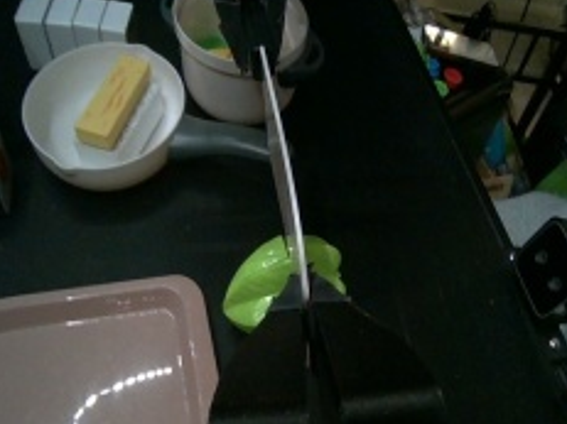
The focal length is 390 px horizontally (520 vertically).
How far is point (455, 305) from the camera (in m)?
0.29
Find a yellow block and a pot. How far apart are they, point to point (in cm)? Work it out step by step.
Yellow block: pixel (114, 101), depth ~ 28.7 cm
Pot: pixel (231, 77), depth ~ 30.5 cm
Gap in the image plane ~ 8.7 cm
Depth gap = 30.5 - 28.7 = 1.8 cm
Total distance = sqrt(gap in the image plane**2 + depth gap**2) = sqrt(8.7**2 + 1.8**2) = 8.9 cm
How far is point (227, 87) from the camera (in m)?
0.31
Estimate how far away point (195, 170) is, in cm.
30.6
